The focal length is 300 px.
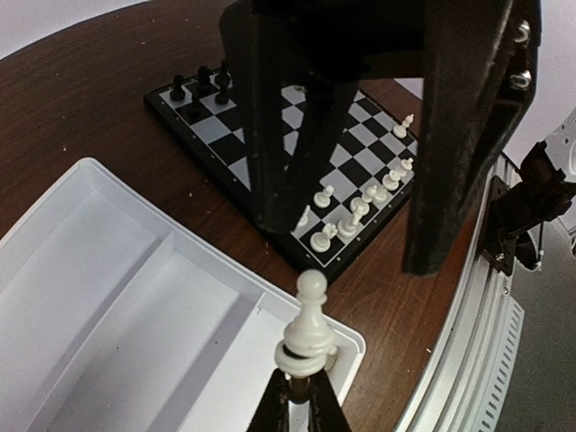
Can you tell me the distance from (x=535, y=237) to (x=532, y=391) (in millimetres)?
270

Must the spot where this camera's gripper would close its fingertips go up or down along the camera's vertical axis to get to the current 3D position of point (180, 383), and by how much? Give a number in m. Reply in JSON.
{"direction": "down", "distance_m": 0.061}

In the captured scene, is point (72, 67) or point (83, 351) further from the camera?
point (72, 67)

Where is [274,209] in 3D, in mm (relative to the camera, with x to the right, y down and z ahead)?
(-7, -5, 100)

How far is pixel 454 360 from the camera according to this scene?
26.2 centimetres

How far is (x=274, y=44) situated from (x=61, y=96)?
13.81 inches

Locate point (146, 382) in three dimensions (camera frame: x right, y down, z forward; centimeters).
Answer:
(-10.7, 11.2, 17.8)

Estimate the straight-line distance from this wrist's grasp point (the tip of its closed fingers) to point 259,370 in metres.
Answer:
0.131

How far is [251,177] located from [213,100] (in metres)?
0.262

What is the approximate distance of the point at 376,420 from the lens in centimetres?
21.4

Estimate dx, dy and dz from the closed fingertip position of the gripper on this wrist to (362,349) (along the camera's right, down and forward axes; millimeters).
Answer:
(46, 36, 107)

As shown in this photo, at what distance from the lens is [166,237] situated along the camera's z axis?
0.225 meters

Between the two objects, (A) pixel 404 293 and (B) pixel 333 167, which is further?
(B) pixel 333 167

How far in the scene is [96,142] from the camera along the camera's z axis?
25.9 cm

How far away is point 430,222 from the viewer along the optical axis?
6.1 centimetres

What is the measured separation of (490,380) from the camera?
25.9 cm

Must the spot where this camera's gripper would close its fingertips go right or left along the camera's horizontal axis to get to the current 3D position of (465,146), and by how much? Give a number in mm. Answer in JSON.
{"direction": "right", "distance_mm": 32}

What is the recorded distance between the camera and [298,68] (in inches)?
3.89

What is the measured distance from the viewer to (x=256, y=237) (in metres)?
0.266

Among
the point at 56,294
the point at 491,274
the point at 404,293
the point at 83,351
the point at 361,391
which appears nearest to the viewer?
the point at 83,351

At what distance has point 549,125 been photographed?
41.8 centimetres

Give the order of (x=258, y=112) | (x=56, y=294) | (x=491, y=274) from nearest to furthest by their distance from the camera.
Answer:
1. (x=258, y=112)
2. (x=56, y=294)
3. (x=491, y=274)

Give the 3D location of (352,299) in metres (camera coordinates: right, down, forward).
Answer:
(0.050, 0.067, 0.264)

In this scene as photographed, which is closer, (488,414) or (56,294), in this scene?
(56,294)

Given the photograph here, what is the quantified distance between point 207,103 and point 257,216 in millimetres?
261

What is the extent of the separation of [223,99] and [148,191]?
135 mm

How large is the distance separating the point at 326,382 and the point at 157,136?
291mm
